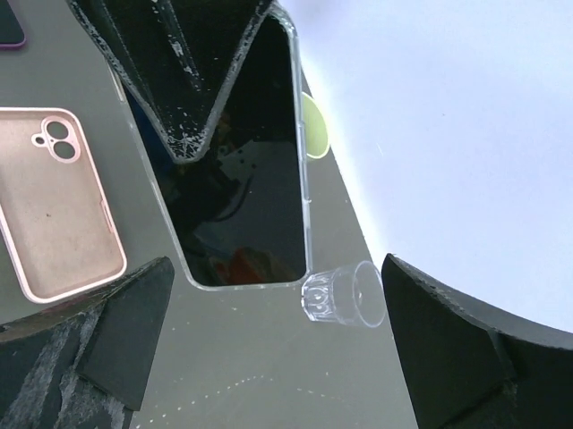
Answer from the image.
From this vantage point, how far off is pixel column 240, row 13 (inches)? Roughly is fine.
4

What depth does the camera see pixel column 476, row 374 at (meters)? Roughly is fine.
0.08

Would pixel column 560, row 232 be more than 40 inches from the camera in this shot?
nope

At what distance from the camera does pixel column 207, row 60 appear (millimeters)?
125

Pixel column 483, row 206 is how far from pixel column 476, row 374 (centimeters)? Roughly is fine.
55

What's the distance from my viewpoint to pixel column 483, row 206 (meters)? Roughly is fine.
0.55

